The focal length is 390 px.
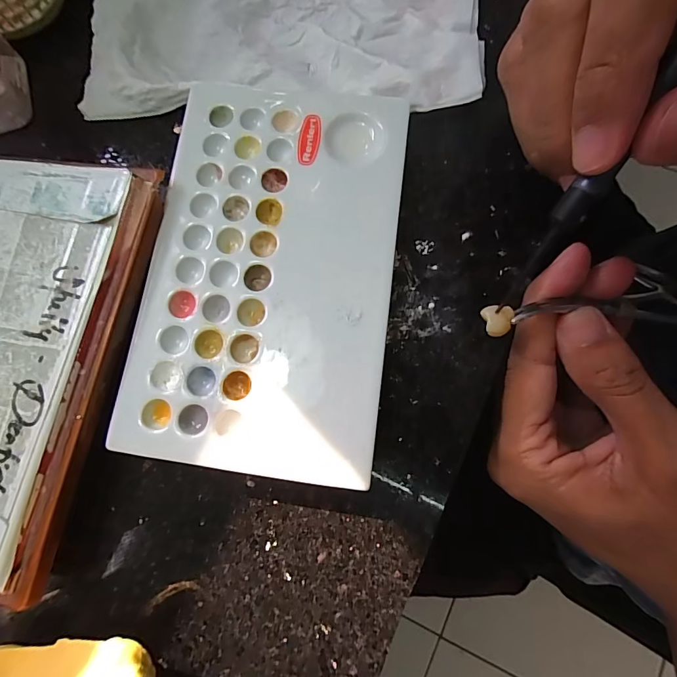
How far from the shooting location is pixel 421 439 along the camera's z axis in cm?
14.4

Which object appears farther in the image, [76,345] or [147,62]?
[147,62]

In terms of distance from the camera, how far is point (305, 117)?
162mm

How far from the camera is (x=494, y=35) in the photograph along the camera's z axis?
17.7cm

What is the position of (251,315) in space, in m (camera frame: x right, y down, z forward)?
(-0.032, -0.008, 0.146)

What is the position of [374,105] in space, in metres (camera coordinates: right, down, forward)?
(0.015, -0.096, 0.161)

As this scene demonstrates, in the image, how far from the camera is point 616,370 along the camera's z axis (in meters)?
0.129

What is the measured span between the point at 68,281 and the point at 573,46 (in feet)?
0.550

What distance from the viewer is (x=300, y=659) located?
13.0 cm

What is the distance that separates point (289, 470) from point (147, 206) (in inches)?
4.39

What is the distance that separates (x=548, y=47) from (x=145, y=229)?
14.0 centimetres

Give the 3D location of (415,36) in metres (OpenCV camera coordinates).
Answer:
(0.035, -0.138, 0.178)

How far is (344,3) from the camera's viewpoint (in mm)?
183

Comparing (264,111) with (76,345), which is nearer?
(76,345)

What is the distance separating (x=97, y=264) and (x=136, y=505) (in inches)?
3.46

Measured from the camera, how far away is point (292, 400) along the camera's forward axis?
0.138m

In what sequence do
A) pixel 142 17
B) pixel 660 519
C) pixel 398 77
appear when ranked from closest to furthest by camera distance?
1. pixel 660 519
2. pixel 398 77
3. pixel 142 17

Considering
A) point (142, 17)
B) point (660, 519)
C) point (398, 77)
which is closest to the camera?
point (660, 519)

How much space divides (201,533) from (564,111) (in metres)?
0.174

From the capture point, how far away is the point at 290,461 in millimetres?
133

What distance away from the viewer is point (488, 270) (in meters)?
0.156

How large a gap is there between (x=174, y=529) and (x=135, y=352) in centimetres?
6.6

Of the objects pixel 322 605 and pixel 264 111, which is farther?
pixel 264 111
